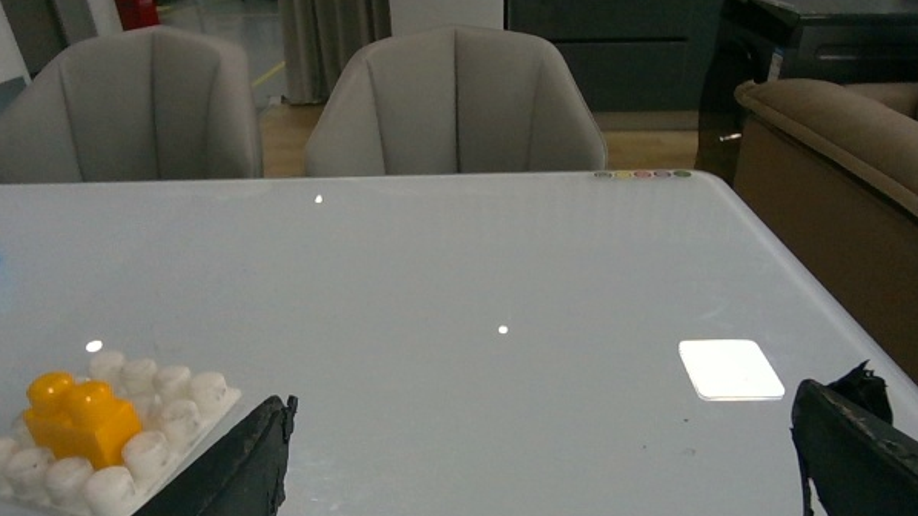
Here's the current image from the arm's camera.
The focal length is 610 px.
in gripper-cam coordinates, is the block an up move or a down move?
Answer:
down
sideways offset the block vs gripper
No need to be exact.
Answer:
25 cm to the left
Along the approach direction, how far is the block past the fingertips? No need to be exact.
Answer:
20 cm
